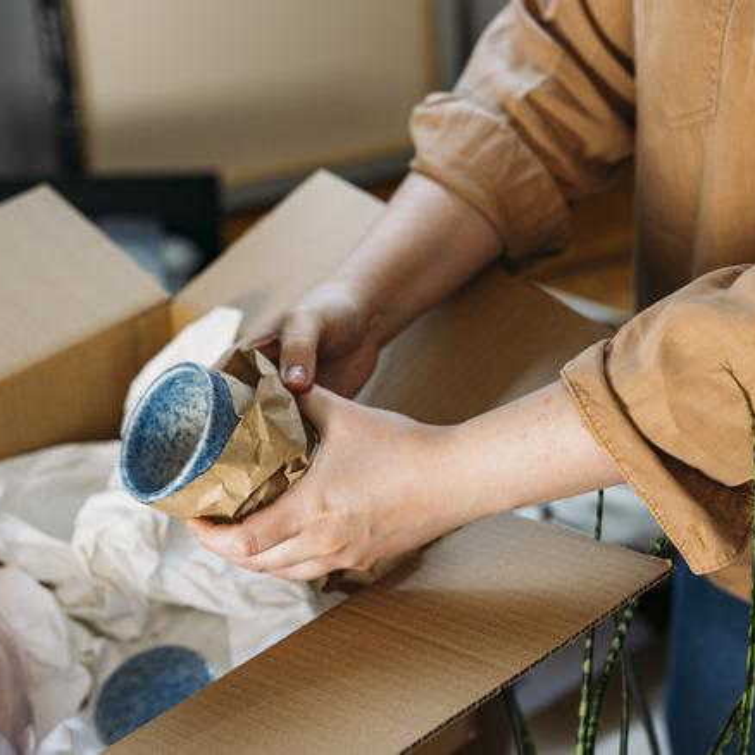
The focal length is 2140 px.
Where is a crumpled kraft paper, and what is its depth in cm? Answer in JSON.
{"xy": [250, 447], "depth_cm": 122.2}
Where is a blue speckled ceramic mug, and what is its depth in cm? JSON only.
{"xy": [176, 431], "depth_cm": 124.3}
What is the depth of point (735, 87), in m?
1.33
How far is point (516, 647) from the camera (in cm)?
123.3
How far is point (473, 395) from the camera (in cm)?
144.0
